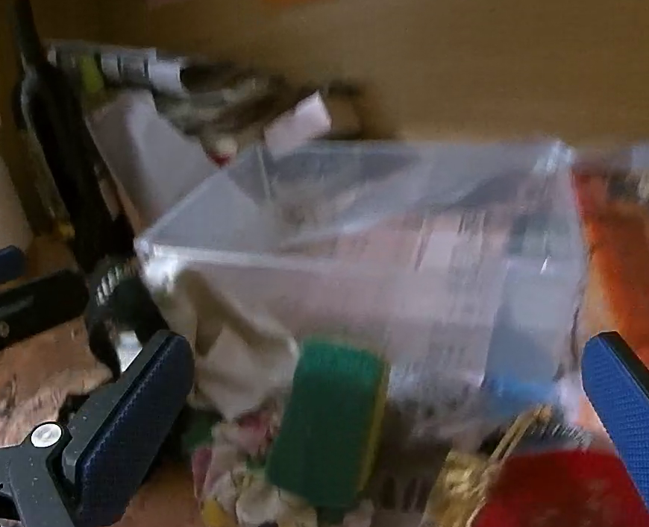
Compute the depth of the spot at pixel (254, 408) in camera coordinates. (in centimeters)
Estimated at 20.6 cm.
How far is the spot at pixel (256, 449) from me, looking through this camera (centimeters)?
18.9 cm.
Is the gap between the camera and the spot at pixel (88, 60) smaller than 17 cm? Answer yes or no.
No.
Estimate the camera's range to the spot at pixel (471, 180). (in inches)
Roughly 13.9 in from the viewpoint.
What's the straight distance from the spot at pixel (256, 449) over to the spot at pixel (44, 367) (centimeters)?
My estimate is 21.8 cm.
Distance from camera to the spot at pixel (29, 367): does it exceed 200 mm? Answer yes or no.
Yes.
